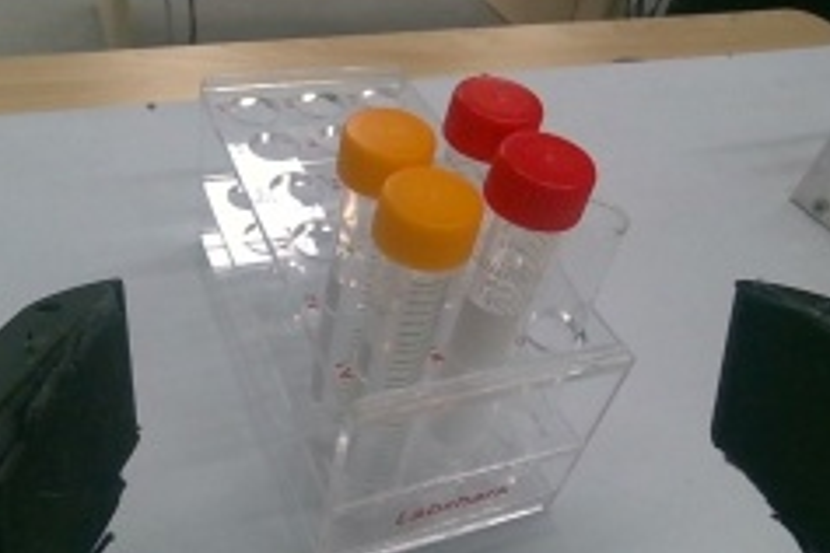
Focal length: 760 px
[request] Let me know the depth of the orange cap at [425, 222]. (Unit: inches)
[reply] 5.7 inches
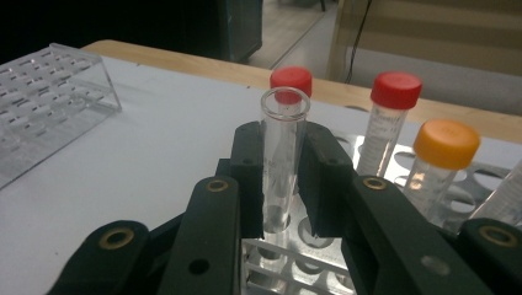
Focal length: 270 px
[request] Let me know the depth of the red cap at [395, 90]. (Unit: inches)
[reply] 4.7 inches
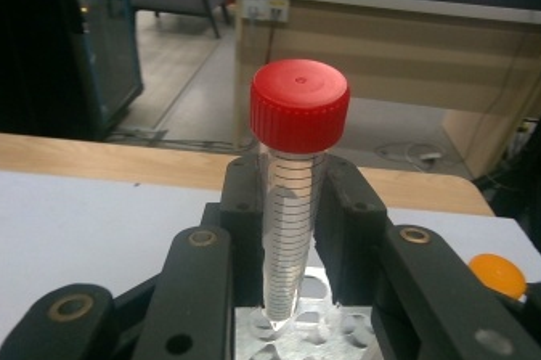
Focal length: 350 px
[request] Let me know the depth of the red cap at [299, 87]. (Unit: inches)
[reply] 2.7 inches
